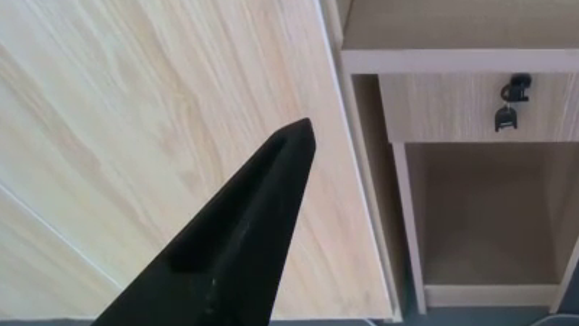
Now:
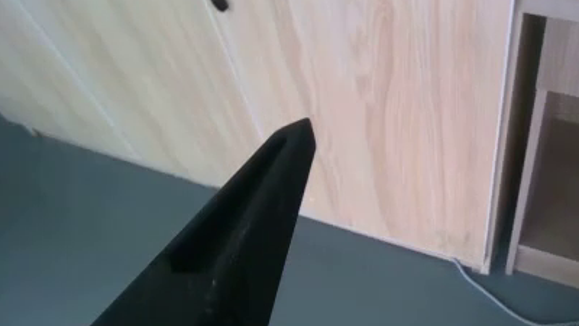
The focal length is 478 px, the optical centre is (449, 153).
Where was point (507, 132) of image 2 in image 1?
[374, 191]
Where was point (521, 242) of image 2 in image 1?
[426, 282]
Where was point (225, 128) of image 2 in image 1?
[37, 259]
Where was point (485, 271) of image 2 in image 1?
[398, 319]
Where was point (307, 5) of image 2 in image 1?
[84, 111]
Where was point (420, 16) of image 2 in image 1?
[231, 99]
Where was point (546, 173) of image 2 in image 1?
[435, 198]
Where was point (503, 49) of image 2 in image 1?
[339, 115]
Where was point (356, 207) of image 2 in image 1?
hidden
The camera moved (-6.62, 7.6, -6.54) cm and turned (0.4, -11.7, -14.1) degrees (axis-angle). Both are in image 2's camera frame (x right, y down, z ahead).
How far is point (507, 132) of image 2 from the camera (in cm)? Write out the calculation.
Match in image 1: (374, 191)
Lens distortion: small
Corrected for the turn = (374, 191) rotated by (-0.4, 11.7, 14.1) degrees = (464, 187)
Shift in y = 187 - 132 = 55 px
Pixels from centre = 187 - 153 = 34 px
Depth = (focal length * move down - pixels from centre * move ahead) / shift = (478 * 7.6 - 34 * (-6.54)) / 55 = (3632.8 - (-222.36)) / 55 = 3855.16 / 55 = 70.1 cm
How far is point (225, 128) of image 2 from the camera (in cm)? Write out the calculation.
Match in image 1: (37, 259)
Lens distortion: small
Corrected for the turn = (37, 259) rotated by (-0.4, 11.7, 14.1) degrees = (171, 169)
Shift in x = 171 - 225 = -54 px
Pixels from centre = 171 - 449 = -278 px
Depth = (focal length * move right - pixels from centre * move ahead) / shift = (478 * (-6.62) - (-278) * (-6.54)) / (-54) = (-3164.36 - 1818.12) / (-54) = -4982.48 / (-54) = 92.3 cm
